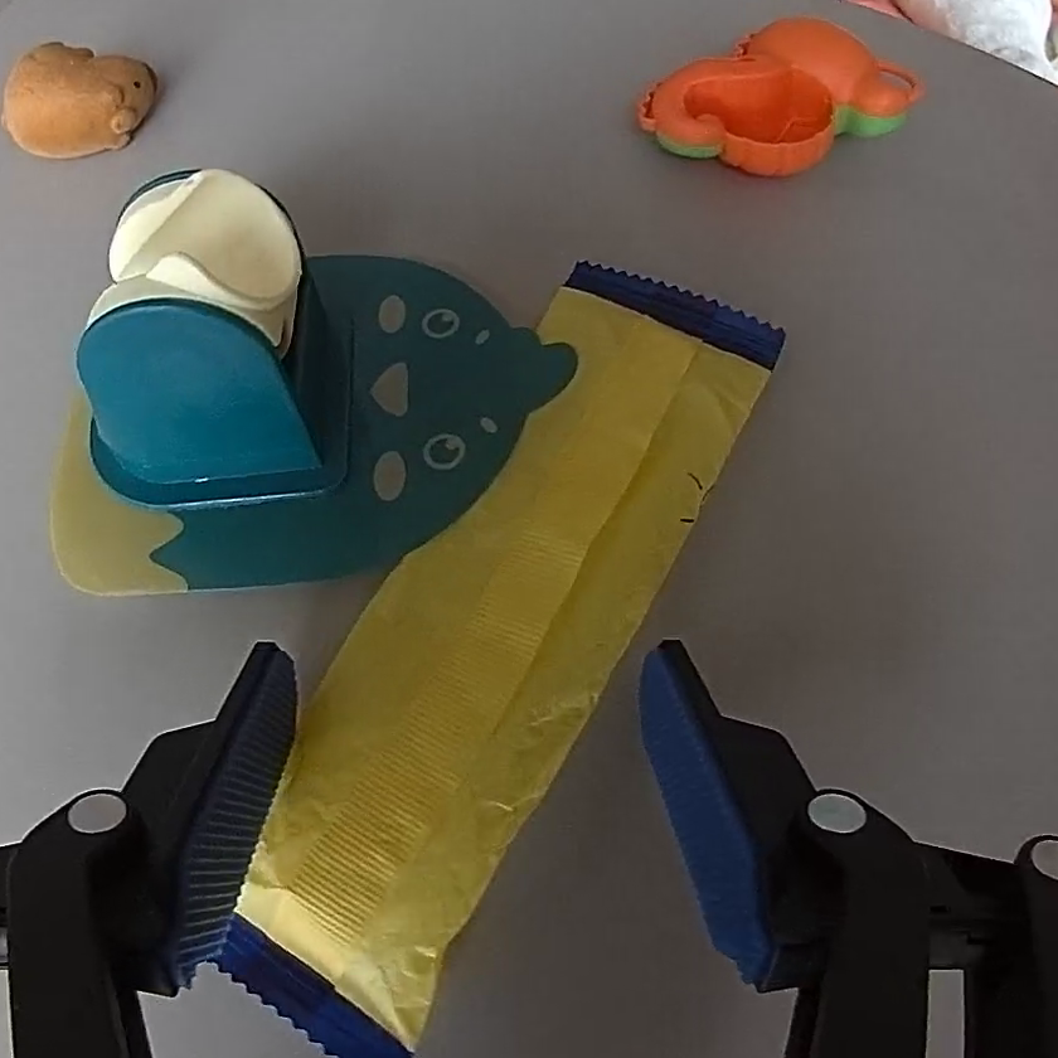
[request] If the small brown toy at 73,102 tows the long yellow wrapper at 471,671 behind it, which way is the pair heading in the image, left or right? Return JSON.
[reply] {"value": "left"}
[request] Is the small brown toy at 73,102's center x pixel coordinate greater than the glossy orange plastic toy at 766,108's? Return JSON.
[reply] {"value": "no"}
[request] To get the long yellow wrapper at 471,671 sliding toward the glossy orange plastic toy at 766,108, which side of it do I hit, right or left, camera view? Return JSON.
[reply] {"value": "left"}
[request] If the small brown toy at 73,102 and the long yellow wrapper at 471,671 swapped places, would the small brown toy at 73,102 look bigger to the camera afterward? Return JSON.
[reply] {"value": "yes"}
